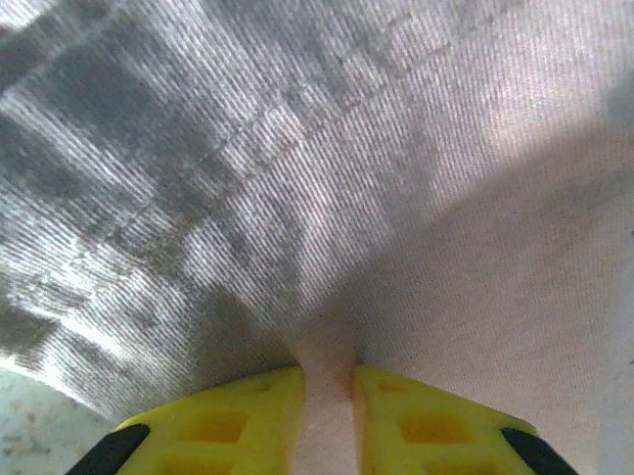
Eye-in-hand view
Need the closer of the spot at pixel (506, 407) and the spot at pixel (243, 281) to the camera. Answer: The spot at pixel (243, 281)
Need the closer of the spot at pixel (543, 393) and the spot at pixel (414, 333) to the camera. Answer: The spot at pixel (414, 333)
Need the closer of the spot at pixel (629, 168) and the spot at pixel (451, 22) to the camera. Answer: The spot at pixel (451, 22)
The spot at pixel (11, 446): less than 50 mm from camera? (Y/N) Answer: N
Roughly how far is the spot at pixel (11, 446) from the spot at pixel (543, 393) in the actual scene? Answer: 132 mm
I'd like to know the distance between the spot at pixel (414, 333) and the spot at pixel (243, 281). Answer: 43 mm
